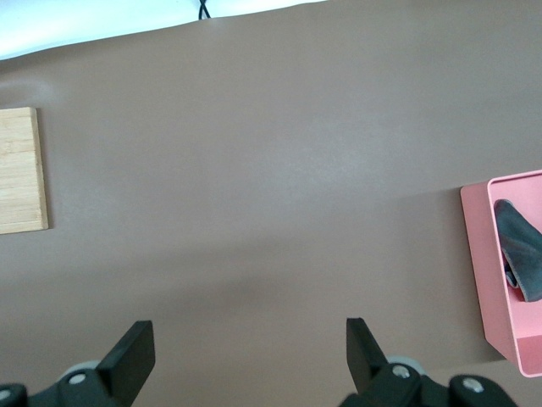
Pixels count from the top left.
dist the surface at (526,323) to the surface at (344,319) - 34.2 centimeters
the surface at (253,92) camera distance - 62.8 centimeters
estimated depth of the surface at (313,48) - 62.3 centimeters
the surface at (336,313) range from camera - 62.6 centimeters
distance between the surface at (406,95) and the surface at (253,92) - 29.1 centimeters
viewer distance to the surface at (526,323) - 61.3 centimeters
